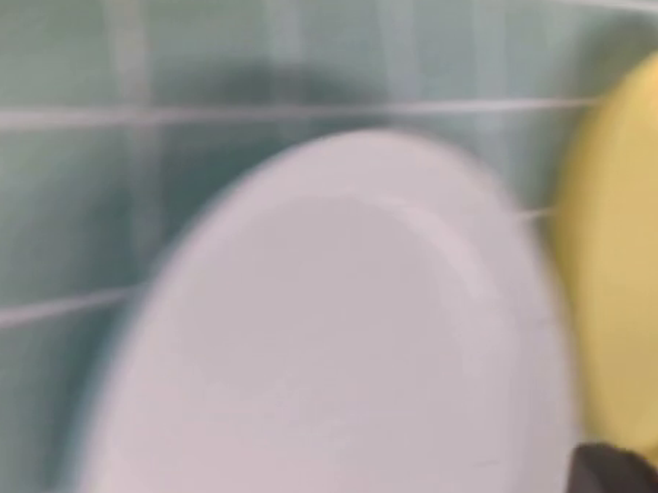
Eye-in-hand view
depth of the spot at pixel 448,34:
12.1 in
sensor-to-spot at pixel 555,436 distance:
12.2 in
straight-line distance the spot at pixel 555,436 to the spot at pixel 448,34:
5.7 in
the spot at pixel 358,32 depth (from camera):
11.0 in
Distance (the spot at pixel 515,145, the spot at pixel 539,133):
0.6 in
